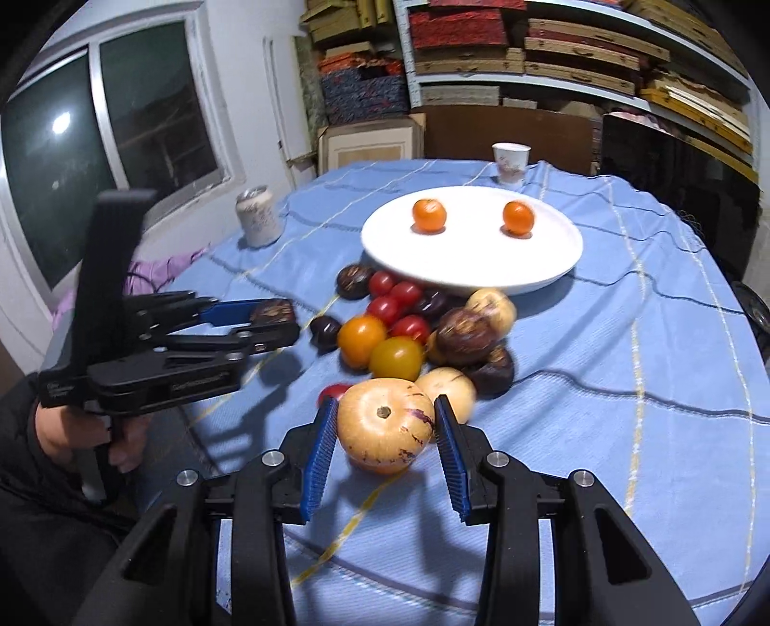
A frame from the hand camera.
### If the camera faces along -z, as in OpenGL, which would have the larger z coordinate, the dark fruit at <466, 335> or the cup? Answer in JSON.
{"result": "the dark fruit"}

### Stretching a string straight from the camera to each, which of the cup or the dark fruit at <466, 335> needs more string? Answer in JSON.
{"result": "the cup"}

